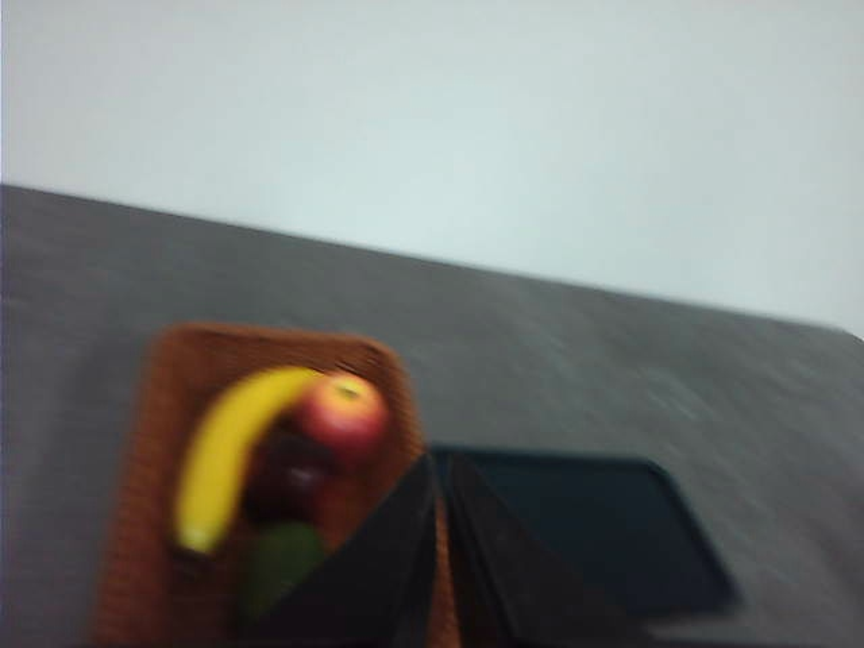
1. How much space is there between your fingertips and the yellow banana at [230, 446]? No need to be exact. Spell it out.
three hundred thirty-eight millimetres
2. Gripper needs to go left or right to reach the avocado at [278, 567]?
left
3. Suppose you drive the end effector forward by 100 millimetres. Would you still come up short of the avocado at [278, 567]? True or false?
true
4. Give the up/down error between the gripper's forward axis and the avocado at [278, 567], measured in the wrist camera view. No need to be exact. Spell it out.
down by one hundred eighty millimetres
